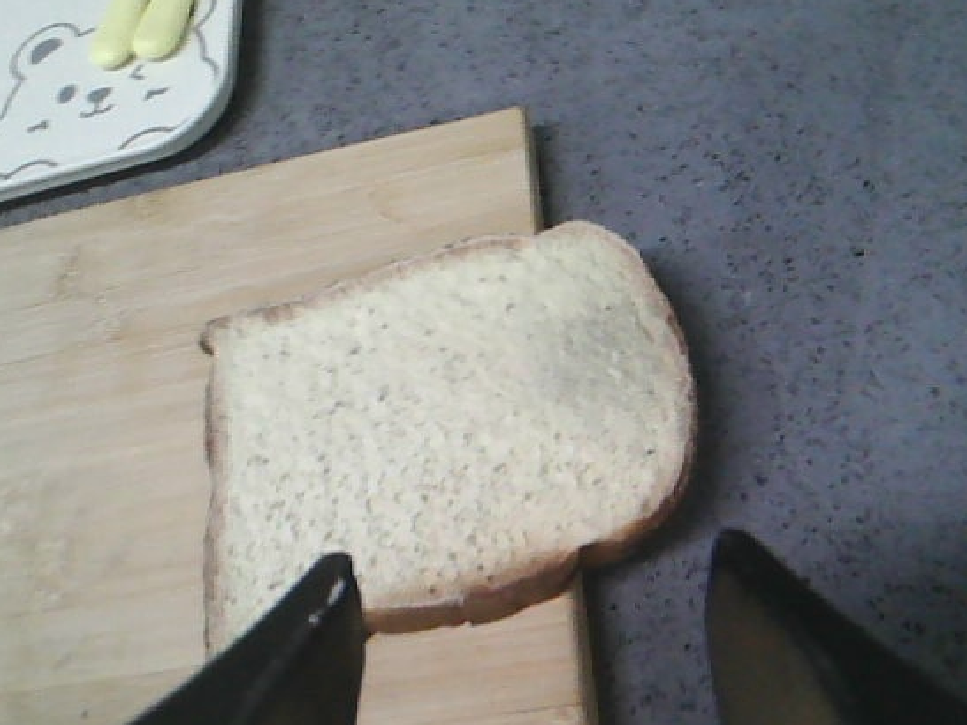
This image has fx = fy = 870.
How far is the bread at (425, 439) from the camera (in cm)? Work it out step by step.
Real span ≈ 13.5 cm
Endpoints: (212, 475), (693, 394)
Span in pixels = √((693 - 212)² + (475 - 394)²) = 488 px
Depth = focal length · real span / span in pixels = 870 · 13.5 / 488 = 24.1 cm
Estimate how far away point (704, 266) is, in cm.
27.8
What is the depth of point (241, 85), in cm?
37.4
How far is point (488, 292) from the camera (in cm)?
25.2
